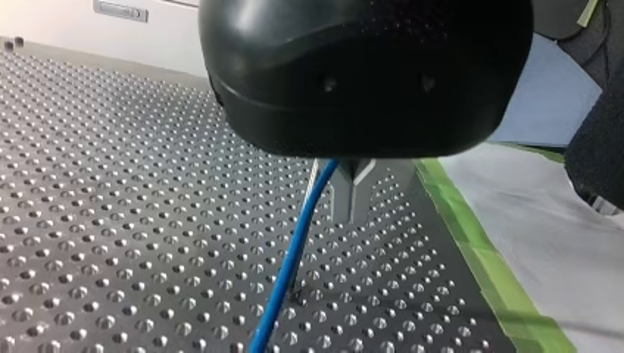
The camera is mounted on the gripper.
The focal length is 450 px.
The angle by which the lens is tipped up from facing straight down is 65 degrees.
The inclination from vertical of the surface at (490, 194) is 90 degrees.
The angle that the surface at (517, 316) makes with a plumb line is 89 degrees.
